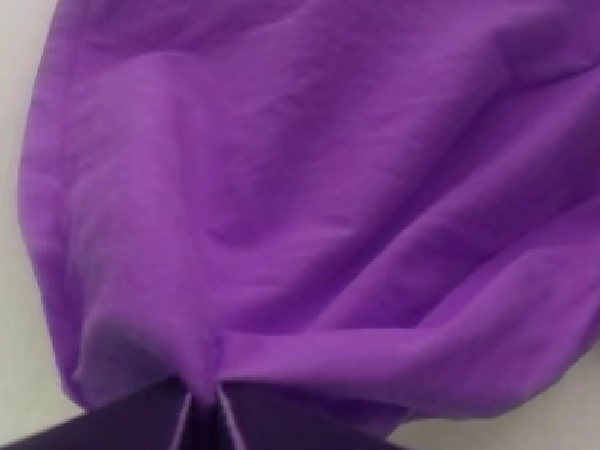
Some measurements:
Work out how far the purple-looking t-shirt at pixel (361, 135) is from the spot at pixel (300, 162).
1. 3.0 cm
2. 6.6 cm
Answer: 1
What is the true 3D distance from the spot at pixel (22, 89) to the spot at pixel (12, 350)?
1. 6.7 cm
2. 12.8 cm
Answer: 2
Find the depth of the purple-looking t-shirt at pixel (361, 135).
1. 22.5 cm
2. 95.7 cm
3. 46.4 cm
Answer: 1
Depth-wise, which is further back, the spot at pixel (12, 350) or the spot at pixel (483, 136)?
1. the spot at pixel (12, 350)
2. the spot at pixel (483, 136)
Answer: 2
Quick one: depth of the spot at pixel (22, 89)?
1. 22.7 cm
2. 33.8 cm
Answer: 1
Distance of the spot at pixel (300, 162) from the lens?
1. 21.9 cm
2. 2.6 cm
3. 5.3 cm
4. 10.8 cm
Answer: 1
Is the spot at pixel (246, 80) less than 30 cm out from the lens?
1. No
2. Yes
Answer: 2
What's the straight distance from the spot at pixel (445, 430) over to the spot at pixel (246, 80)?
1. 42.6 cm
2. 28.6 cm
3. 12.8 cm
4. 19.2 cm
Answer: 4
